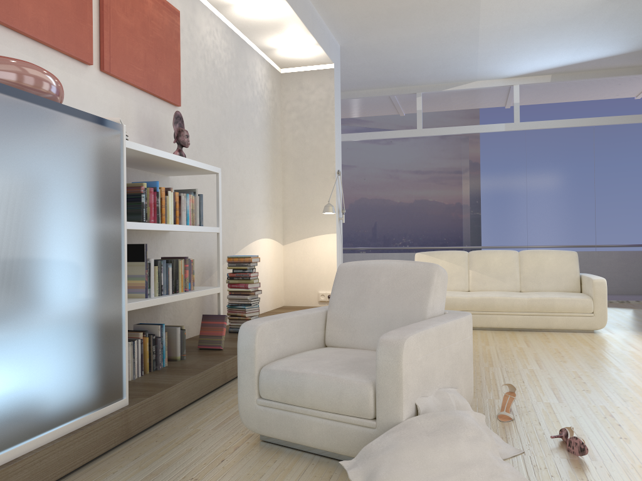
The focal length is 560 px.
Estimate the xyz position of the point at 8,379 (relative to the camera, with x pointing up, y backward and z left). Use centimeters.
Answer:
(-51, -205, 115)

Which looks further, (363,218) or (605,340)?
(363,218)

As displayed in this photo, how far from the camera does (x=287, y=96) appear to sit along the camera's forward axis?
718cm

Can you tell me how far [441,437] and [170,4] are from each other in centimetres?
390

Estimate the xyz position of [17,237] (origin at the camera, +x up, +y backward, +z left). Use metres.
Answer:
(0.01, -2.10, 1.15)

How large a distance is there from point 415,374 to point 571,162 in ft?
24.6

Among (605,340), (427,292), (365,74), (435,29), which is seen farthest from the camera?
(365,74)

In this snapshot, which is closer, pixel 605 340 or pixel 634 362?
pixel 634 362

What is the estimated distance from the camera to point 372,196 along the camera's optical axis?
14.6m

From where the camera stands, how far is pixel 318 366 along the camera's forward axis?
2.57 meters

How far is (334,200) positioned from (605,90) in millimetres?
5592

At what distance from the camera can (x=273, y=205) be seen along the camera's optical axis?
686 centimetres

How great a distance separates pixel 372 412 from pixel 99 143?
67.8 inches

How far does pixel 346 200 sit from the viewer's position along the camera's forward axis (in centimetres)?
1426

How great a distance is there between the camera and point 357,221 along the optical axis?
14.4 meters

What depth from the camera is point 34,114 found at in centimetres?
219

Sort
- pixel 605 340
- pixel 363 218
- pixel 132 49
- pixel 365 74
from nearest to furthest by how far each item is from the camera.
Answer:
pixel 132 49 → pixel 605 340 → pixel 365 74 → pixel 363 218

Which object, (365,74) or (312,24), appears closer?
(312,24)

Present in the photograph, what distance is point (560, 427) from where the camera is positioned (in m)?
2.84

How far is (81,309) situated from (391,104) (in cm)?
856

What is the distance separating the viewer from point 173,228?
12.0 ft

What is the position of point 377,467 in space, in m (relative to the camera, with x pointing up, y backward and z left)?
(-0.83, -2.04, -0.21)

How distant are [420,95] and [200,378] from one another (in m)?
7.13
